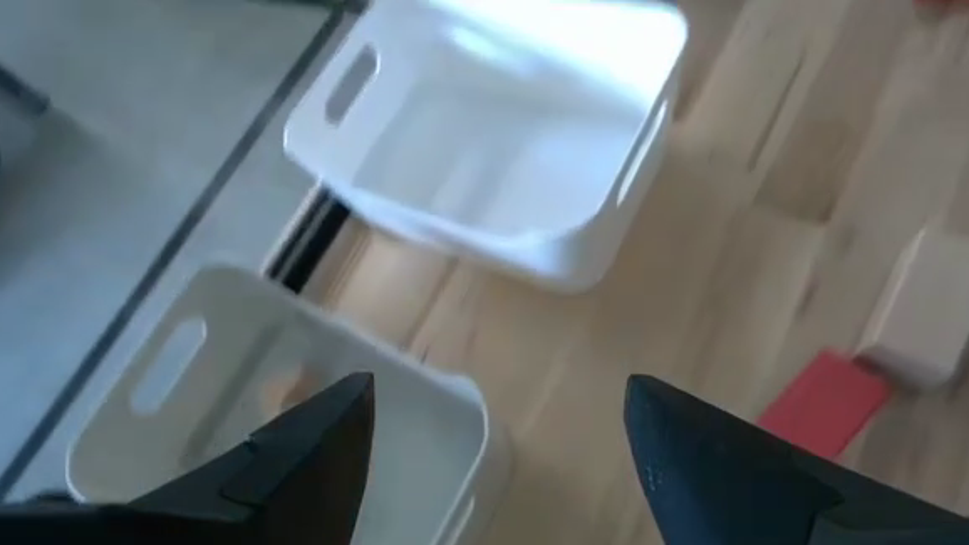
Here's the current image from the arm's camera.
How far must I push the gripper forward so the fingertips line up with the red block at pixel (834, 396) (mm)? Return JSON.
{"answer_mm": 111}
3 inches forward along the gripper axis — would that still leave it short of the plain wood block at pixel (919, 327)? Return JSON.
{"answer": true}
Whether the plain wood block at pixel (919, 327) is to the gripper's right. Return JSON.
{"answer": true}
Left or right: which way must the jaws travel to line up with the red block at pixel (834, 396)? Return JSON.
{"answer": "right"}
